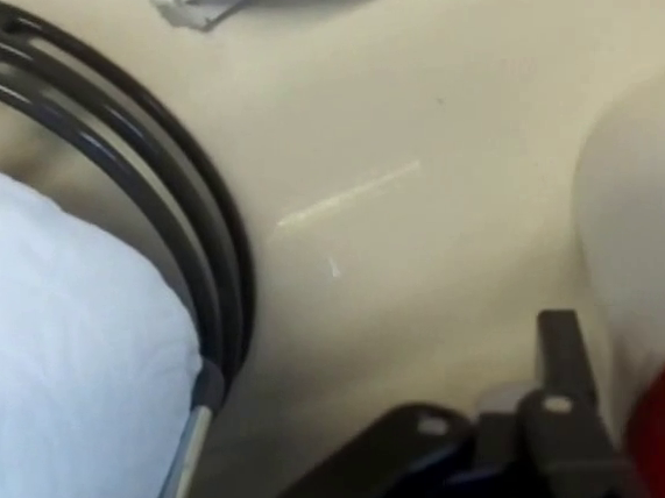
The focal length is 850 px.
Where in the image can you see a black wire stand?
(207,210)

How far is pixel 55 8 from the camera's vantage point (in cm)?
22.8

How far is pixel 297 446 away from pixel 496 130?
0.130 metres

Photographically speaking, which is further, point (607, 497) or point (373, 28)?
point (373, 28)

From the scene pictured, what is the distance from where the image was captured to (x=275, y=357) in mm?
276

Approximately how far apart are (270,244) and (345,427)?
7.2 cm

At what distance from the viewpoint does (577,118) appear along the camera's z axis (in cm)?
22.7

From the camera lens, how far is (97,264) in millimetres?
194

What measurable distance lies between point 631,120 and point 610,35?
0.023 m

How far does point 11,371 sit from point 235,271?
0.096 metres

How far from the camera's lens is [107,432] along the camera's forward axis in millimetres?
171

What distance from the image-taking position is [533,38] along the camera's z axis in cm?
21.8

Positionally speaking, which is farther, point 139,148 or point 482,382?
point 482,382

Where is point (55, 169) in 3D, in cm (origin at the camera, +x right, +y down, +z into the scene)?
(-7.4, -2.1, 24.8)

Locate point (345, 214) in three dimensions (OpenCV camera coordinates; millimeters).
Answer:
(4, -10, 248)

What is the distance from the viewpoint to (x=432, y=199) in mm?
244

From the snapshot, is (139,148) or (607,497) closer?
(607,497)

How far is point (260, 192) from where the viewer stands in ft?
0.812
